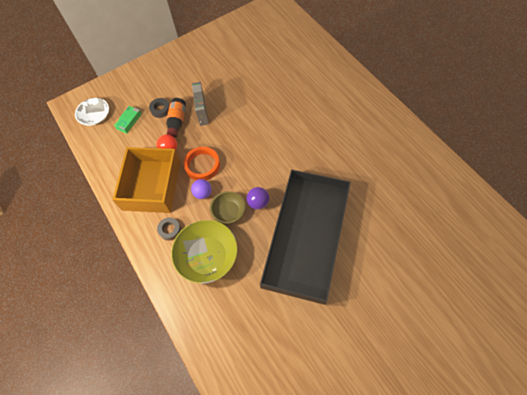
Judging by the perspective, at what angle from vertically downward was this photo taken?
26 degrees

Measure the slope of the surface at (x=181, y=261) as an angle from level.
49 degrees

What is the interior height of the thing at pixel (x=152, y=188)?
5.9 centimeters

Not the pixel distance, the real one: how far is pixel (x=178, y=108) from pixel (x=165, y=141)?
12.1 centimeters

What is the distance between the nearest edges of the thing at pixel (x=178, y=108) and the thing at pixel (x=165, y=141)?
0.9 centimeters

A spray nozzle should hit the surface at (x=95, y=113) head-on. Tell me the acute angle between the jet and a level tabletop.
90 degrees

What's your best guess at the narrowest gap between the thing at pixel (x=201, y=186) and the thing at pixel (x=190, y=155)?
1.2 centimeters

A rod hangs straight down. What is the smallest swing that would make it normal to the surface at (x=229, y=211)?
0 degrees

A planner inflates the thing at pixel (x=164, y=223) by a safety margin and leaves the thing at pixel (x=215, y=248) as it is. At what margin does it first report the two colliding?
2.5 centimeters

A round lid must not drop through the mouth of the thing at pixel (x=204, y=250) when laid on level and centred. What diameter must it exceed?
15.0 centimeters

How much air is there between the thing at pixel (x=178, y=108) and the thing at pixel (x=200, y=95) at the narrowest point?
2.9 centimeters

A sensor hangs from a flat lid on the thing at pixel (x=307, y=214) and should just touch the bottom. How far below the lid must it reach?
3.6 centimeters

